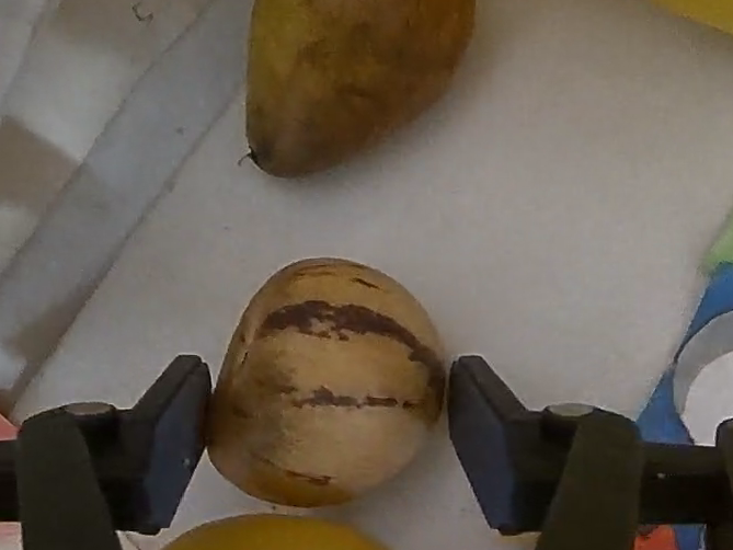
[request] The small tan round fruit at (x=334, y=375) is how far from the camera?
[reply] 4.9 in
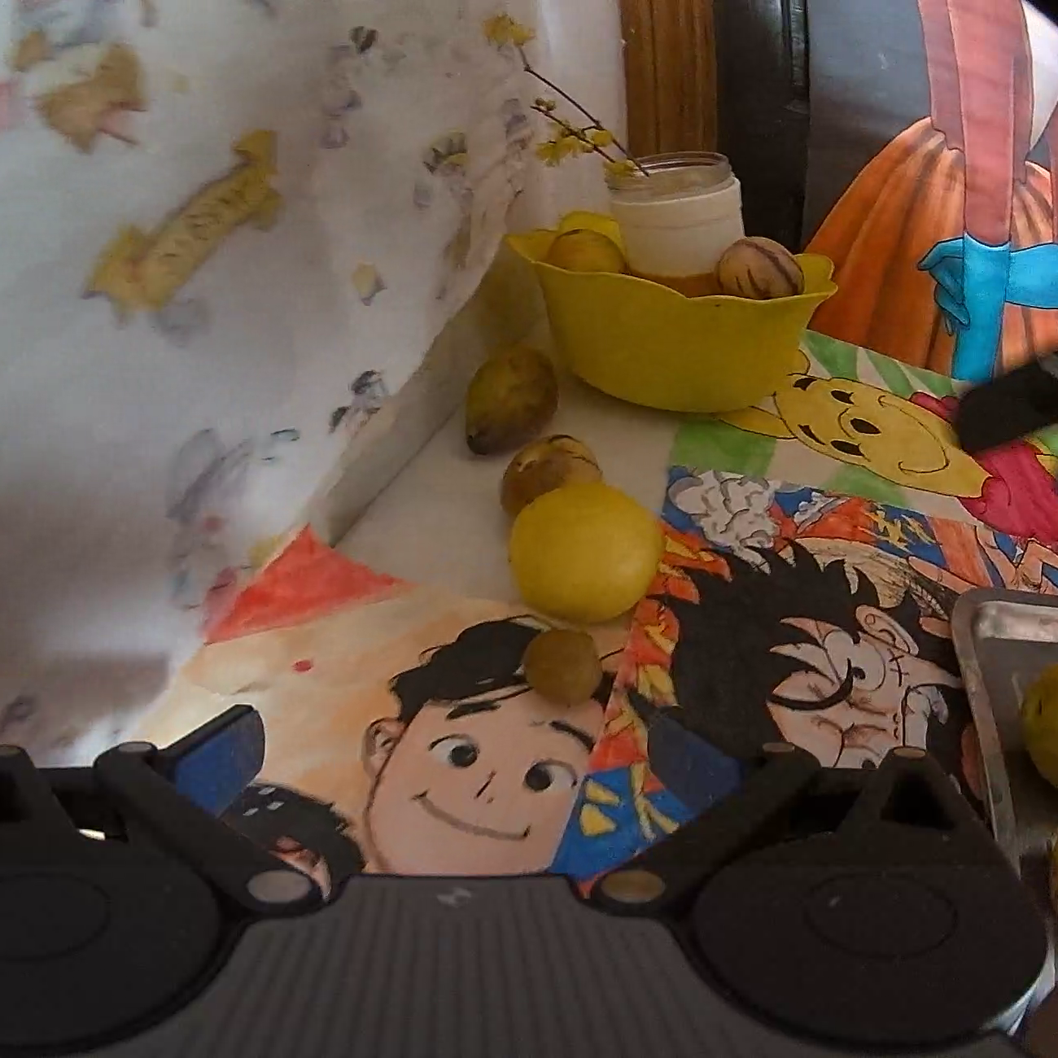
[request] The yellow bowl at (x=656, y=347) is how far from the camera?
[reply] 12.2 in
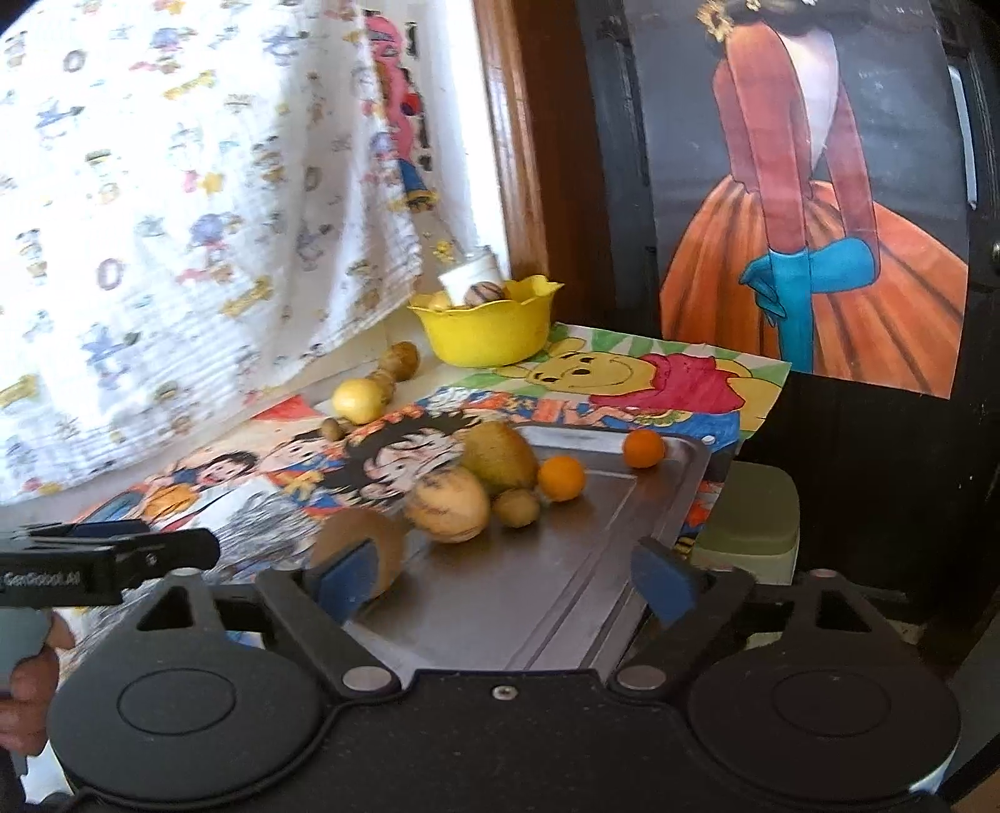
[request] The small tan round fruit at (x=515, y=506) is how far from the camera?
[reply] 12.5 in
